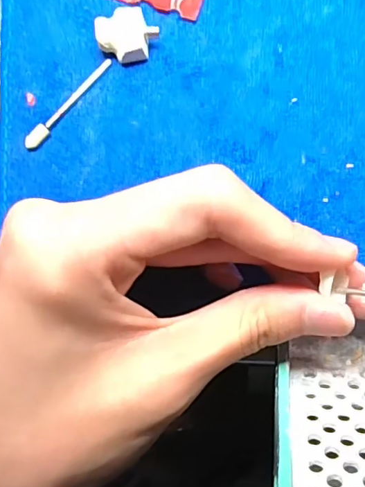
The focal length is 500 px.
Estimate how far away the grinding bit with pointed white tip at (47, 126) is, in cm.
20.2
